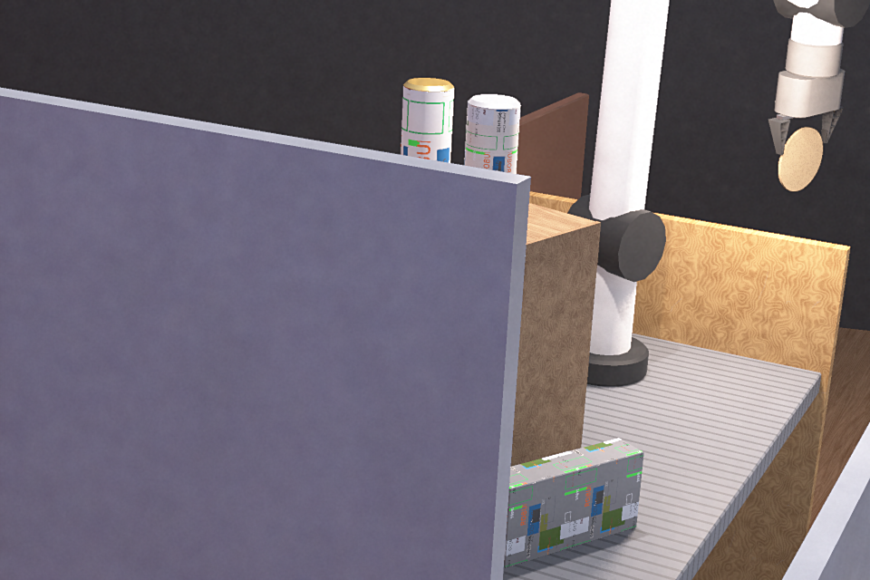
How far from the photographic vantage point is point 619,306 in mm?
1851

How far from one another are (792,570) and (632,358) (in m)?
0.94

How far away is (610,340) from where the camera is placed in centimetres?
186.4

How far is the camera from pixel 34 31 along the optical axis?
4490 mm

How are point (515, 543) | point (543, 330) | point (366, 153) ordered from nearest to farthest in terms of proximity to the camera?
point (366, 153) < point (515, 543) < point (543, 330)

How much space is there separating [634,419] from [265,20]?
283.7 cm

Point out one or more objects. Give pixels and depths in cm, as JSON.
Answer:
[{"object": "coaster", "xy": [800, 159], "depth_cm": 208.8}]

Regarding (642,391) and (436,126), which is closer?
(436,126)

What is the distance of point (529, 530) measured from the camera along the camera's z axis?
1417 millimetres

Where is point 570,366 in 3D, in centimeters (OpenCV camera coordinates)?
(14.6, 8.2, 156.1)

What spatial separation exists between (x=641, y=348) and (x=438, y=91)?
1.822 ft

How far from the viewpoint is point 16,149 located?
985 mm

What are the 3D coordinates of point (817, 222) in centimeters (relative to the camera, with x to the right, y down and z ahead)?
(110.6, -19.5, 418.5)

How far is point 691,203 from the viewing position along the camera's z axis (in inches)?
167.03

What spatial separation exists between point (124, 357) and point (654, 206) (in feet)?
11.15

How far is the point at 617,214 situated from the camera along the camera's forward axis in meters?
1.81

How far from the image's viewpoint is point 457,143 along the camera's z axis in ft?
14.20

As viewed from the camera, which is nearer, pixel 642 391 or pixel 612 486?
pixel 612 486
